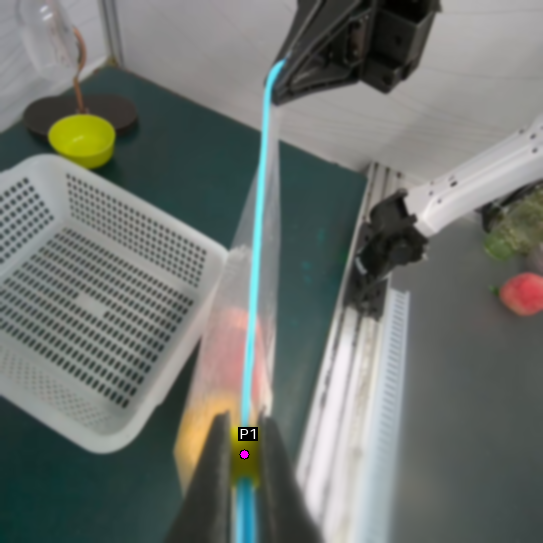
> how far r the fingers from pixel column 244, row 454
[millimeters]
11 millimeters
